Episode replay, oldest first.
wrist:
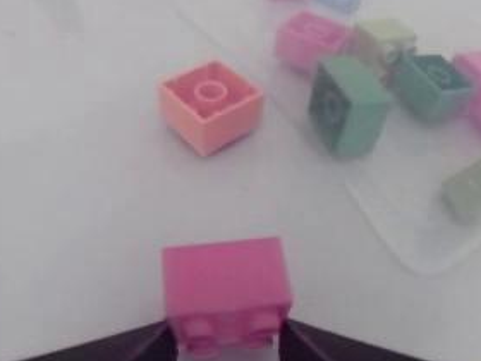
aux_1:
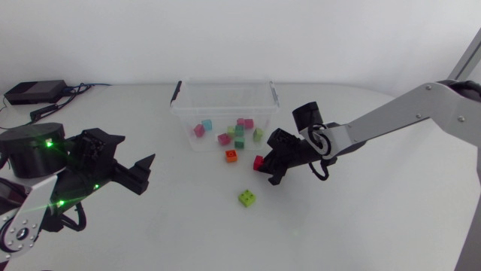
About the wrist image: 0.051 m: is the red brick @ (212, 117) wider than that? no
